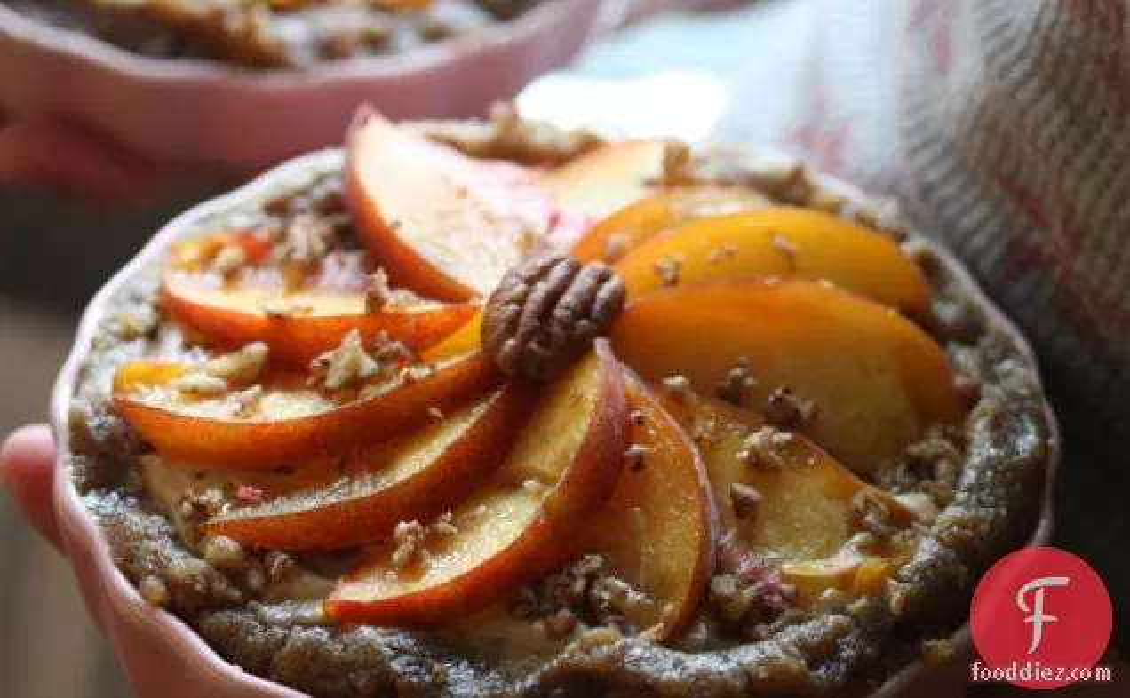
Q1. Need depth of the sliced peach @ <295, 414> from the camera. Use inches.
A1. 12.8 in.

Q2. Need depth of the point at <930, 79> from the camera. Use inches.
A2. 15.8 in.

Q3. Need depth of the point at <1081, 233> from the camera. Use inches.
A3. 13.8 in.

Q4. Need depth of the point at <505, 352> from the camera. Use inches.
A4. 12.7 in.

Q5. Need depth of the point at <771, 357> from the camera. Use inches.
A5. 13.3 in.

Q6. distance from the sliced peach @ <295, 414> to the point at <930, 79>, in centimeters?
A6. 14.2 cm.

